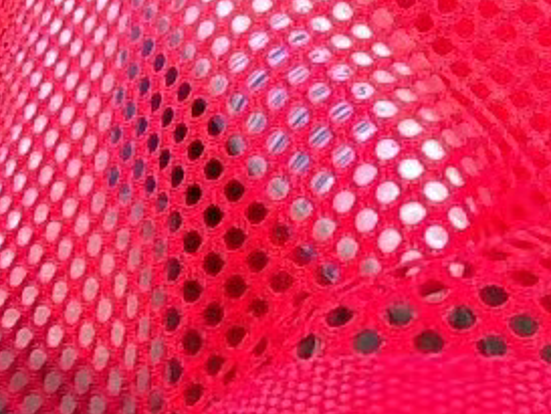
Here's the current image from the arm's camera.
Work out how far the surface at column 225, row 168 is from the camera's viewpoint. [cm] Number only.
10.7
Give an estimate of the distance between the surface at column 432, row 200 and the surface at column 225, row 168. [cm] Number only.
3.0
Is the surface at column 93, row 91 more remote from the camera than the surface at column 432, row 200?
Yes.
